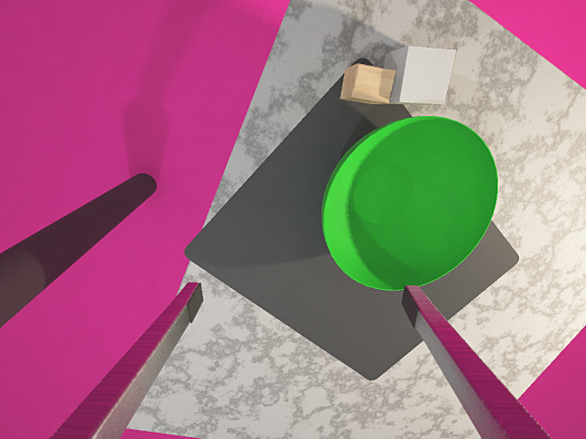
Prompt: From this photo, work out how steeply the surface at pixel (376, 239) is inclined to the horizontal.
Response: 34°.

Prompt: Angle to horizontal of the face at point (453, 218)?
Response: 53°.

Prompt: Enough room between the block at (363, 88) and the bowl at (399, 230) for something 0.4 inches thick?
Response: Yes.

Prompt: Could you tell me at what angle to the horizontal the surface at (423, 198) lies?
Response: 31°.

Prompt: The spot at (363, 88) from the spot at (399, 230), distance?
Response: 8.8 inches.

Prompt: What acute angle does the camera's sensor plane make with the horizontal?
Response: 23°.

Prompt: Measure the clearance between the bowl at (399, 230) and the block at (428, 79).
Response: 0.7 inches.

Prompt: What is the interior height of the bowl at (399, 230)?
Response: 3.3 inches.

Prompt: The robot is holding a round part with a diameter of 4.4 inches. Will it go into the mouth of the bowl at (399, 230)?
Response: Yes.

